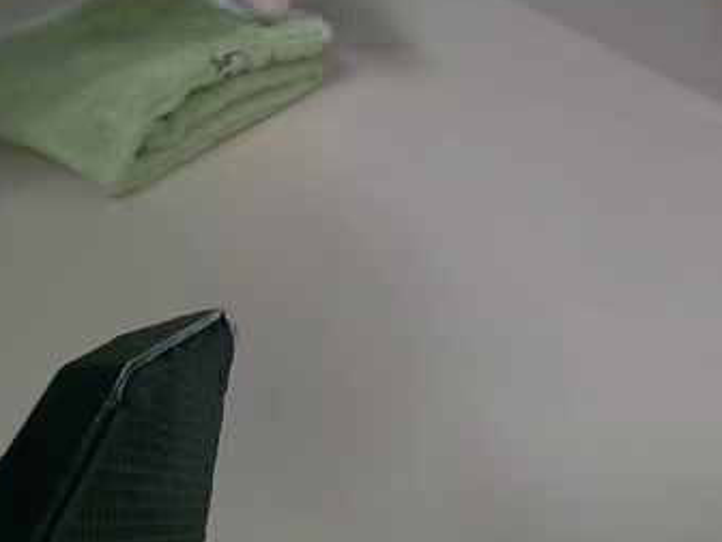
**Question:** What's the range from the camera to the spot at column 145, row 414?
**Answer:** About 76 millimetres.

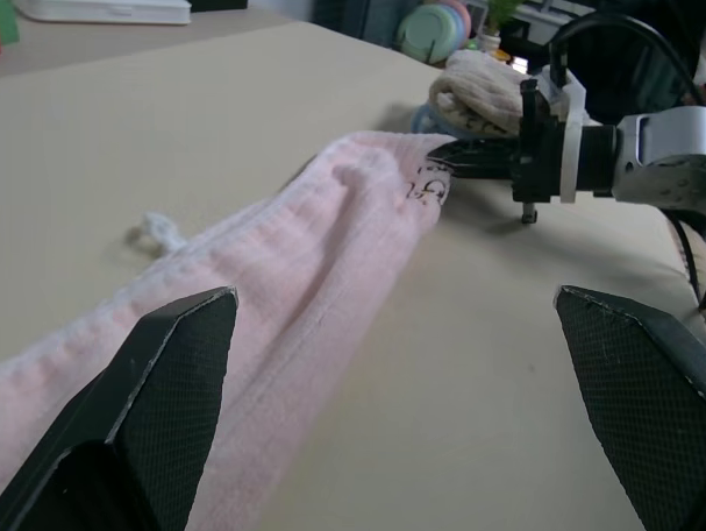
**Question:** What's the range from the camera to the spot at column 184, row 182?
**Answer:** About 313 millimetres.

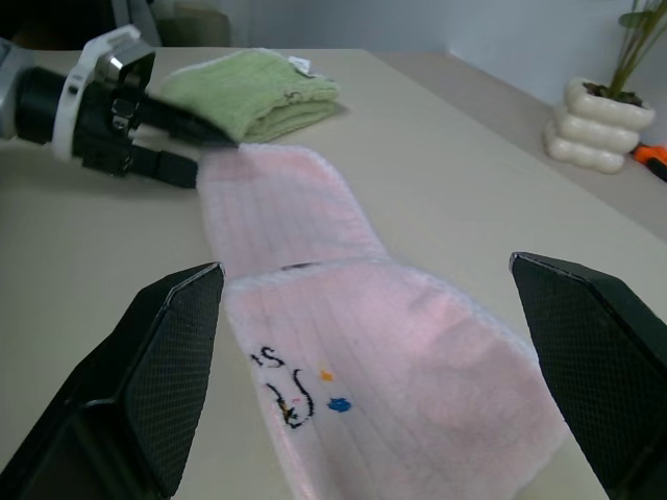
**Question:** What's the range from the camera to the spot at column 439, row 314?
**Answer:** About 234 millimetres.

